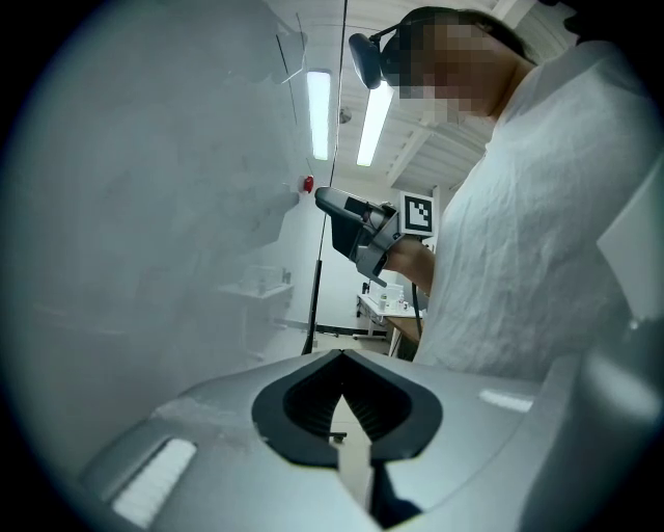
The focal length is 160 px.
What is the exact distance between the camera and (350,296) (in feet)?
8.057

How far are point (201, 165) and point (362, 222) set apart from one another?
20.6cm

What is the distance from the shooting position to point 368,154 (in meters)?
1.511

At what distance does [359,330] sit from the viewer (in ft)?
8.127

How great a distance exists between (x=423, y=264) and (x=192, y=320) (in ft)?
0.935

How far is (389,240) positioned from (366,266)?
5.3cm

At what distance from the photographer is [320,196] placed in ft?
0.720

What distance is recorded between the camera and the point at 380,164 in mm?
2190

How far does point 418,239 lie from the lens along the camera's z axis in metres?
0.238

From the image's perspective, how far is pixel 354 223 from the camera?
0.243 meters

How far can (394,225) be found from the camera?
21.9 centimetres

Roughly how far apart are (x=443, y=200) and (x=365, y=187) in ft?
4.677

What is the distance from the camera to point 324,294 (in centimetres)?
242.2

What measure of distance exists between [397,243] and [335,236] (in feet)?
0.349

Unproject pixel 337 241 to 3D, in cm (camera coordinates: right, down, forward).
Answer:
(0.5, -4.6, 27.6)

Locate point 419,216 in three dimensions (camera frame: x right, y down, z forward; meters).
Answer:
(0.131, -0.079, 0.218)

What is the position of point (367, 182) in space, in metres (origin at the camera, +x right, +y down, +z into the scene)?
(0.569, -1.464, 2.464)

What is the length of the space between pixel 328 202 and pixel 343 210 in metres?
0.026
